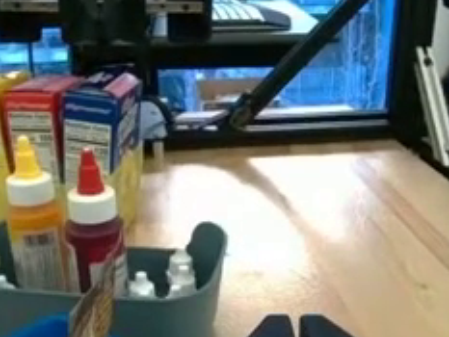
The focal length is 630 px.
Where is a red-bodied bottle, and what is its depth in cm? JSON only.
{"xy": [93, 226], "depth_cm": 35.5}
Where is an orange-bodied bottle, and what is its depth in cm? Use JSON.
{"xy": [37, 220], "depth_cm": 38.1}
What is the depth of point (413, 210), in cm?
58.7
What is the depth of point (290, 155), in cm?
74.3
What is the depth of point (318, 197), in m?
0.618
